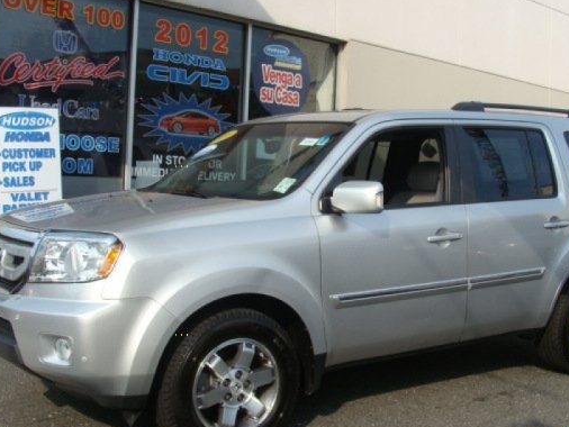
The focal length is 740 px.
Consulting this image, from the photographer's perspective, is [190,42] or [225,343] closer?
[225,343]

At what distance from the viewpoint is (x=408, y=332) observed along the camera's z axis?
14.4ft

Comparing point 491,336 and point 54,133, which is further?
point 54,133

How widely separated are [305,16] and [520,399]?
6.08 metres

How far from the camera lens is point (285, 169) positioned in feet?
14.2

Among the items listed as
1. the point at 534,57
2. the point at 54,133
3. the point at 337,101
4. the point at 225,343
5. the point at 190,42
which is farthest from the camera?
the point at 534,57

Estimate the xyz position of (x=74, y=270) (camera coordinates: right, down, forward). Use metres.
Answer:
(-1.00, 0.27, 3.57)

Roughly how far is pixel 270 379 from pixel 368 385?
1.39 m

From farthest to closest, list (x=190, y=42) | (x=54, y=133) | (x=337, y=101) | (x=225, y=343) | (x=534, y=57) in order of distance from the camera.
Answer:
1. (x=534, y=57)
2. (x=337, y=101)
3. (x=190, y=42)
4. (x=54, y=133)
5. (x=225, y=343)

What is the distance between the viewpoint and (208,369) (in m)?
3.73

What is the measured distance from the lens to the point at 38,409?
455 centimetres

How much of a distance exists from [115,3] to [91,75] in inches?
32.7

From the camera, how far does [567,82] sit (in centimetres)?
1453

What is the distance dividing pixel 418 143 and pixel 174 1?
4329 mm

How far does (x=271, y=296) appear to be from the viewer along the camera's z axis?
3.85m

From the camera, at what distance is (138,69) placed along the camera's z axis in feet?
26.1

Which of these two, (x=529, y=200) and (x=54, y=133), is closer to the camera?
(x=529, y=200)

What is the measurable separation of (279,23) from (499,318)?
5.48 metres

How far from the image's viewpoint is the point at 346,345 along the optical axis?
13.7 feet

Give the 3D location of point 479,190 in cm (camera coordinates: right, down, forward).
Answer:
(127, -15, 478)

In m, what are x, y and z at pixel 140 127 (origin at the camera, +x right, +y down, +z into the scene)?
(-1.56, -0.93, 8.02)

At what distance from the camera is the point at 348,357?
422 centimetres

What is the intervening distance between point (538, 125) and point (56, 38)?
15.3 ft
